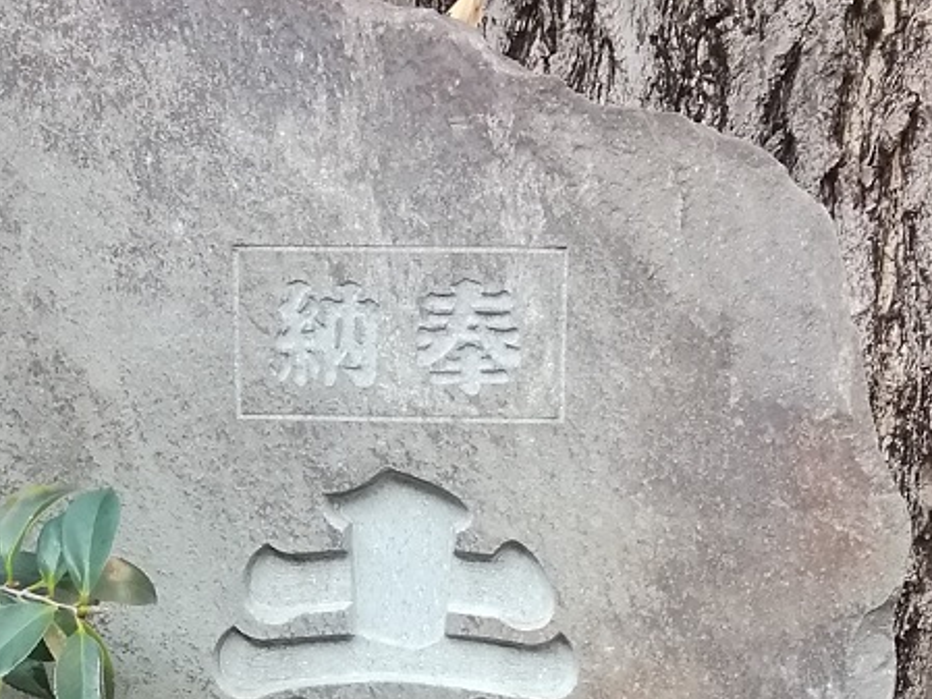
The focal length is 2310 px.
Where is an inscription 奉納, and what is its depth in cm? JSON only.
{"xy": [401, 332], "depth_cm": 115.2}
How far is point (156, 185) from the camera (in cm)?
114.4
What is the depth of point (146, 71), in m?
1.134
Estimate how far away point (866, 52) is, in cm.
145.7
